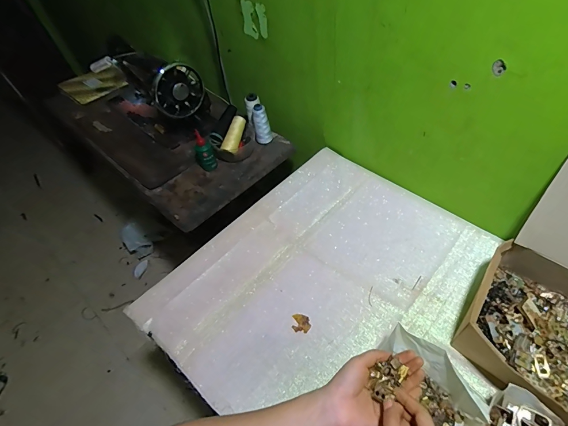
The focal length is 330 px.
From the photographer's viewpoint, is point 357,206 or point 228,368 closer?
point 228,368

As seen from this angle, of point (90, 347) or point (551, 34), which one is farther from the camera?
point (90, 347)

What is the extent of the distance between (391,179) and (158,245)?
1.231m

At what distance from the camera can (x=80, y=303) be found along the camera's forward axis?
1.542 m

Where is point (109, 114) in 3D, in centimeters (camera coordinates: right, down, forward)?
(-55.6, -31.6, 112.3)

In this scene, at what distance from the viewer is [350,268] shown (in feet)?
2.194

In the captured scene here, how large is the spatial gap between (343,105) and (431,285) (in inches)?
17.79

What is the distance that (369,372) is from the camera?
1.334ft

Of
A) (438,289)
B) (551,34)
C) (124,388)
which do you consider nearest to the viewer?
(551,34)

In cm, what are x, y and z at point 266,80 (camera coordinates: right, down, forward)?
(-4.4, -37.4, 93.5)

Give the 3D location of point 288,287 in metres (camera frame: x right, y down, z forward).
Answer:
(0.011, 0.151, 0.669)

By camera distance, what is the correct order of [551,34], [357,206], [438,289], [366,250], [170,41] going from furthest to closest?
[170,41], [357,206], [366,250], [438,289], [551,34]

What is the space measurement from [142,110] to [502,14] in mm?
992

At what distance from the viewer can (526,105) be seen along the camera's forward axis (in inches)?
19.02

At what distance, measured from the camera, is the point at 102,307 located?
1.509 meters

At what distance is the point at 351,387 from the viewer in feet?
1.266

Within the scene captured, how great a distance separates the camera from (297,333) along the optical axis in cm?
60.4

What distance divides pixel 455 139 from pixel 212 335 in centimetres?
59.8

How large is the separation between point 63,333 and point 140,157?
3.123ft

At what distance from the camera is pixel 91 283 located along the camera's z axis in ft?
5.275

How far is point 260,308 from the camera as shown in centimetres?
65.1

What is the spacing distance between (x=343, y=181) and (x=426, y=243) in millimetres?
252

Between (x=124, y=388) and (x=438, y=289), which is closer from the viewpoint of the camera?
(x=438, y=289)
